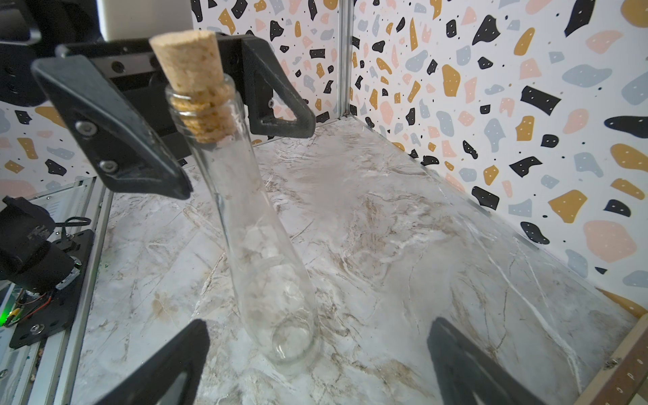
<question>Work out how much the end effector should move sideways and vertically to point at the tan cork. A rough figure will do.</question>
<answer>Left by 5 centimetres, then up by 10 centimetres</answer>
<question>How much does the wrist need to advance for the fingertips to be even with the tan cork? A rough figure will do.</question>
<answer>3 centimetres</answer>
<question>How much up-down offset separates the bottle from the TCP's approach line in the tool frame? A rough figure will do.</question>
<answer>Up by 8 centimetres</answer>
